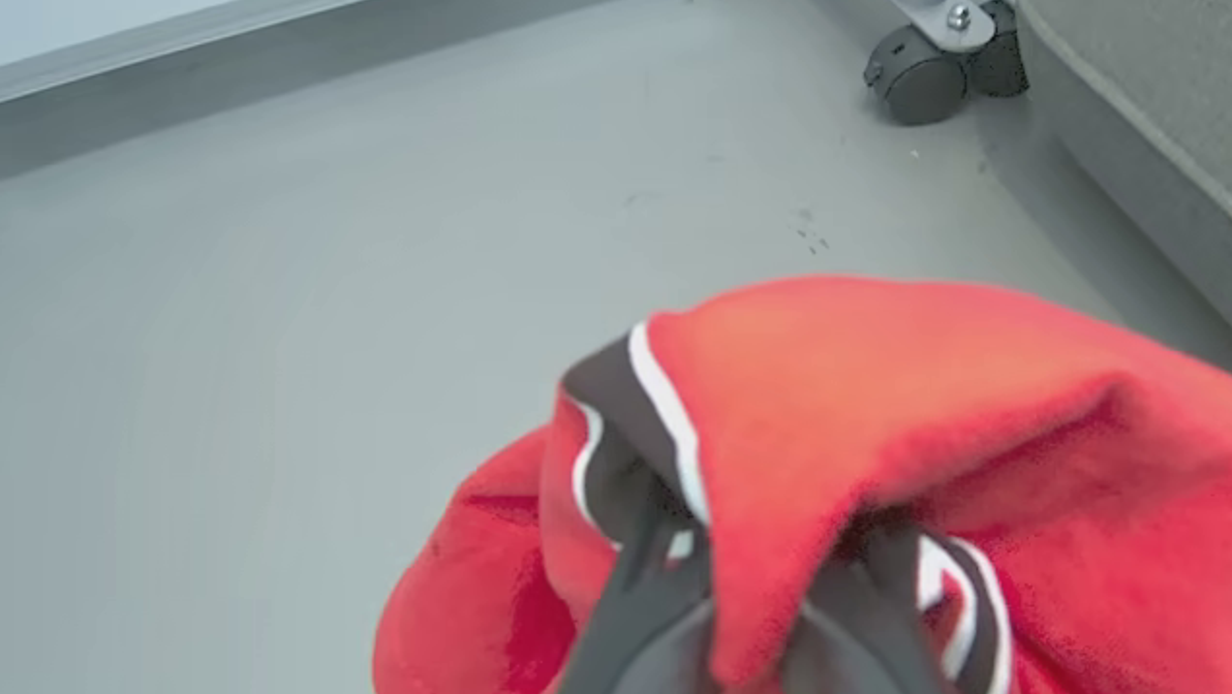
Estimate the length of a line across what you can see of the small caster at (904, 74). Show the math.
Physical size ≈ 6.5 cm
Endpoints: (871, 53), (958, 109)
Size in pixels = √((958 − 871)² + (109 − 53)²) = 103 px
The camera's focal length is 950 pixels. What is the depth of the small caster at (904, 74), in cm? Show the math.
Distance from the camera = focal length × physical size ÷ size in pixels = 950 × 6.5 ÷ 103 = 60.0 cm
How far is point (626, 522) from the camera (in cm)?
9.0
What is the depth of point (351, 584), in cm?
43.2
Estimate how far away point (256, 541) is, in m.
0.442
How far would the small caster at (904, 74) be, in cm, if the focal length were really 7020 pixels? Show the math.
Distance from the camera = focal length × physical size ÷ size in pixels = 7020 × 6.5 ÷ 103 = 443.0 cm
